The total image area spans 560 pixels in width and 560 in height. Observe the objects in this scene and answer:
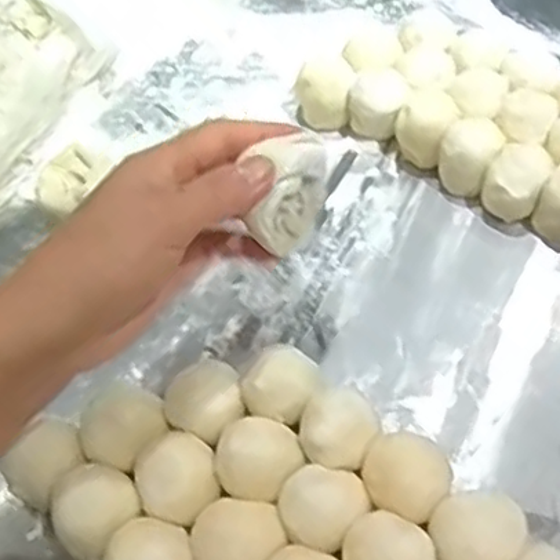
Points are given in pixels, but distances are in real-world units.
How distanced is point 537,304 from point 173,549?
251 mm

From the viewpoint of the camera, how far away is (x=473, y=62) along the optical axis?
56.5cm

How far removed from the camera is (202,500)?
421mm

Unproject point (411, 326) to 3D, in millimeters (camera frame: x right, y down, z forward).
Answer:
(79, 28, 497)

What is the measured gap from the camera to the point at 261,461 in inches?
16.57

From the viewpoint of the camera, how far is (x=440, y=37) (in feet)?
1.92

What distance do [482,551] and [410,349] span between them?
137 millimetres

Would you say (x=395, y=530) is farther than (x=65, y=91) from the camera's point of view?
No

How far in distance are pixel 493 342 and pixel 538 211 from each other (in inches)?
3.62

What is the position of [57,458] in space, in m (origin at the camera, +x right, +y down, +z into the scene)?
(-0.113, 0.091, 0.436)

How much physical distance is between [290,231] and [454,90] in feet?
0.69

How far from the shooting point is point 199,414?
1.425 ft

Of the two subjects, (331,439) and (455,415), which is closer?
(331,439)

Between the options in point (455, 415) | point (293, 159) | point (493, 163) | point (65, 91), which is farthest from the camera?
point (65, 91)

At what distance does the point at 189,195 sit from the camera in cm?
36.9

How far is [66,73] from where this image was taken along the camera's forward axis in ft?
2.06

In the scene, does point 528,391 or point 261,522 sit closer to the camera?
point 261,522

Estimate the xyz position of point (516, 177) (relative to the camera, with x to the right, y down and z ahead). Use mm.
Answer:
(146, -64, 511)

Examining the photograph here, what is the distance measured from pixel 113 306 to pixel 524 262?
268 mm

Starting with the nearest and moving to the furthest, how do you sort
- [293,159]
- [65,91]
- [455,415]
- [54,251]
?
1. [54,251]
2. [293,159]
3. [455,415]
4. [65,91]

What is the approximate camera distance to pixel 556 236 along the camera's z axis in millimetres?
508

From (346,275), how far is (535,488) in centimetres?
17.3

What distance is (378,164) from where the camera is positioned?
22.59 inches
